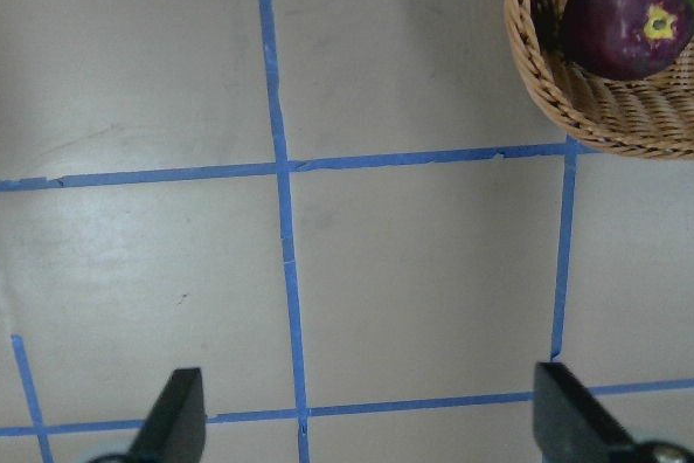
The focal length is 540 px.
1. Find the left/right offset of the maroon apple near <626, 19> relative to the tips of the gripper.
17.2 cm right
2. For the gripper to line up with the maroon apple near <626, 19>, what vertical move in the tool frame is needed?
13.7 cm up
3. What's the distance between the gripper's fingertips and the basket near <533, 78>?
26.4 cm
4. How far is it, along the gripper's heading, from the fingertips to the maroon apple near <626, 19>?
18.7 cm
